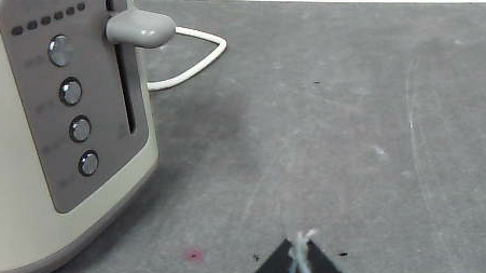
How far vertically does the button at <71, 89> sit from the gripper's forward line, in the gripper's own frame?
1.7 cm up.

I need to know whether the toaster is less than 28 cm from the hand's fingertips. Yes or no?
Yes.

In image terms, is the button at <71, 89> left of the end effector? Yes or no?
Yes.

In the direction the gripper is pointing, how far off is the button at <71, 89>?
11.6 cm.

